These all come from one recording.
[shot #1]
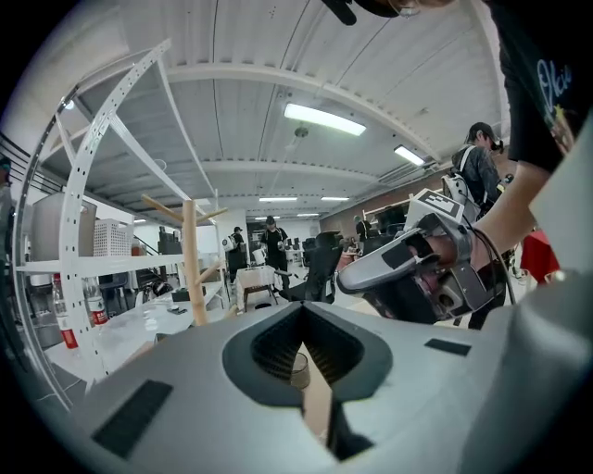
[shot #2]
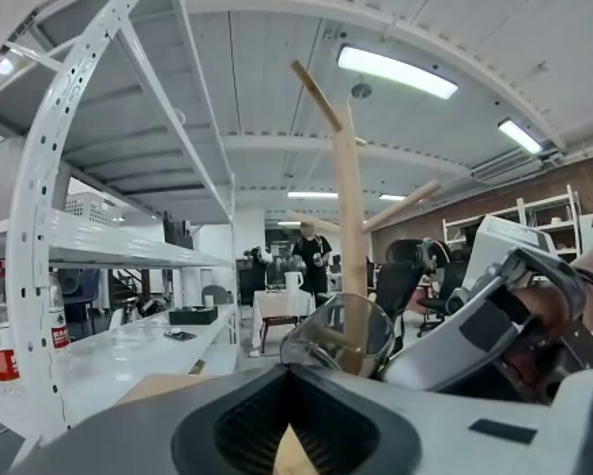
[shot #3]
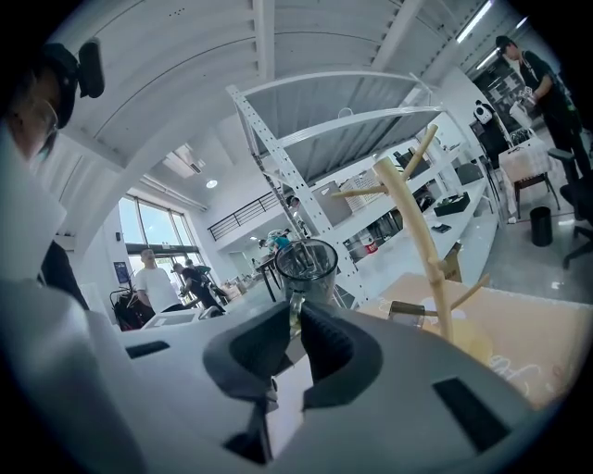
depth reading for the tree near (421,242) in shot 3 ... 12 cm
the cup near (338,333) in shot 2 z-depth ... 10 cm
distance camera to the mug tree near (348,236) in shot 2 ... 17 cm
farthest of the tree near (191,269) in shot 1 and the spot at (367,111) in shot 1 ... The spot at (367,111) in shot 1
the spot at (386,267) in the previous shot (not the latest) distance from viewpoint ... 114 cm
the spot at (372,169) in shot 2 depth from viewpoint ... 391 cm
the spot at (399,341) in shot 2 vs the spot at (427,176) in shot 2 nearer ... The spot at (399,341) in shot 2
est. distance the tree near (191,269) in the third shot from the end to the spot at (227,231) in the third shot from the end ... 504 cm
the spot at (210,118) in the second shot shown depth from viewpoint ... 110 cm
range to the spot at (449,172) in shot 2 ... 353 cm
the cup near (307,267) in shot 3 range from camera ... 12 cm
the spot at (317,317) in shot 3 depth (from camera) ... 8 cm
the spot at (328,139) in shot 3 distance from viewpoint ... 65 cm
